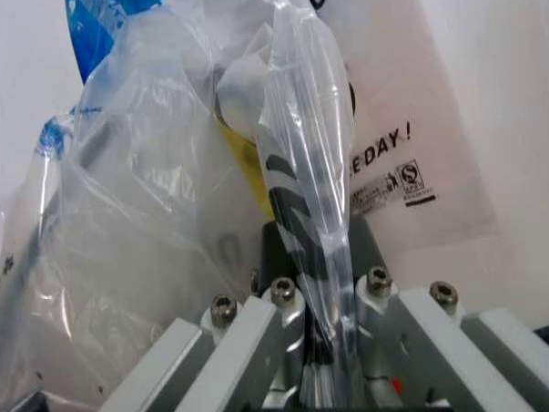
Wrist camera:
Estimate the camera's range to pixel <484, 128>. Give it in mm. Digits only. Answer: 331
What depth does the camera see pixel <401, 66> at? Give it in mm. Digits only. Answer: 293
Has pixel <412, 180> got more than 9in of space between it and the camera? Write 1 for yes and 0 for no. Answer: 1
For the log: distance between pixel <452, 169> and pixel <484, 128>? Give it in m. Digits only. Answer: 0.061
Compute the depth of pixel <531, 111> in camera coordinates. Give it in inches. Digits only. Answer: 12.4
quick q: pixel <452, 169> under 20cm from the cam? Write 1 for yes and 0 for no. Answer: 0
